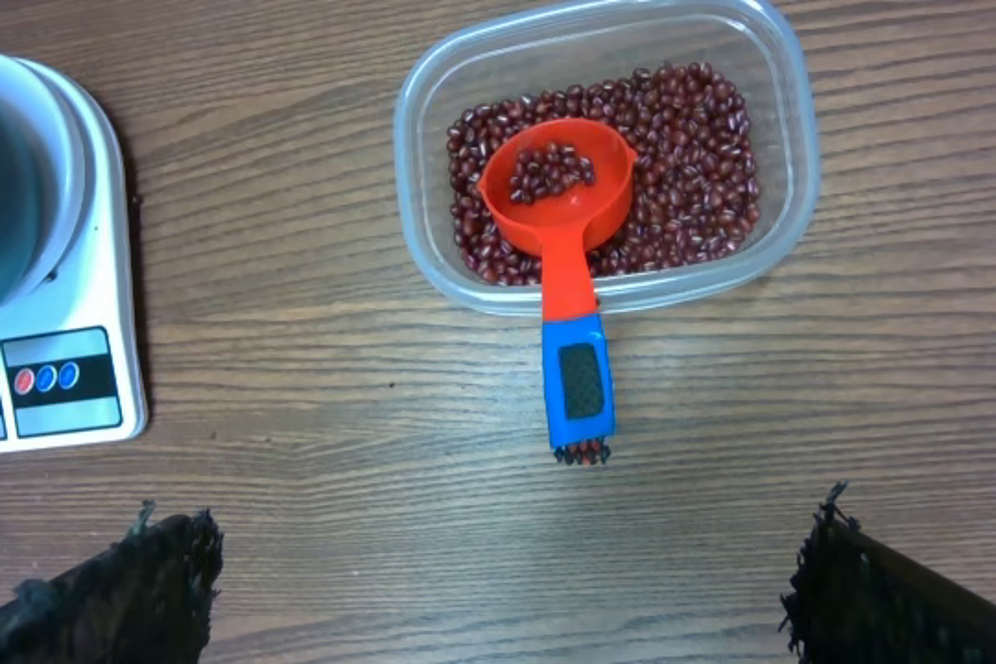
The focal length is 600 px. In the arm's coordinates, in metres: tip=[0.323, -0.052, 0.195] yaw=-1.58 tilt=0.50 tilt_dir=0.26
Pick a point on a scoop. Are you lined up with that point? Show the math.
Scoop: at (557, 185)
Spot straight below the gripper: (561, 451)
Offset right in the picture: about -0.007 m
Offset up in the picture: about 0.110 m
Picture right, in the arm's axes = (cos(yaw), sin(yaw)) = (cos(-1.58), sin(-1.58)) = (-0.009, -1.000)
Picture up, in the arm's axes = (-sin(yaw), cos(yaw)) = (1.000, -0.009)
Move = offset right * picture right + offset up * picture up = -0.007 * (-0.009, -1.000) + 0.110 * (1.000, -0.009) = (0.110, 0.006) m
Target = tip + move = (0.323, -0.052) + (0.110, 0.006) = (0.433, -0.046) m
Length of the move = sqrt(0.110^2 + 0.006^2) = 0.110 m
Lined up (within 0.02 m)? 0.110 >= 0.02, so no
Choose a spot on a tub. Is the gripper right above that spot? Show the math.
Tub: at (788, 166)
Spot straight below the gripper: (561, 451)
Offset right in the picture: about 0.082 m
Offset up in the picture: about 0.103 m
Picture right, in the arm's axes = (cos(yaw), sin(yaw)) = (cos(-1.58), sin(-1.58)) = (-0.009, -1.000)
Picture up, in the arm's axes = (-sin(yaw), cos(yaw)) = (1.000, -0.009)
Move = offset right * picture right + offset up * picture up = 0.082 * (-0.009, -1.000) + 0.103 * (1.000, -0.009) = (0.102, -0.083) m
Target = tip + move = (0.323, -0.052) + (0.102, -0.083) = (0.425, -0.135) m
Length of the move = sqrt(0.102^2 + (-0.083)^2) = 0.132 m
Lined up (within 0.02 m)? 0.132 >= 0.02, so no
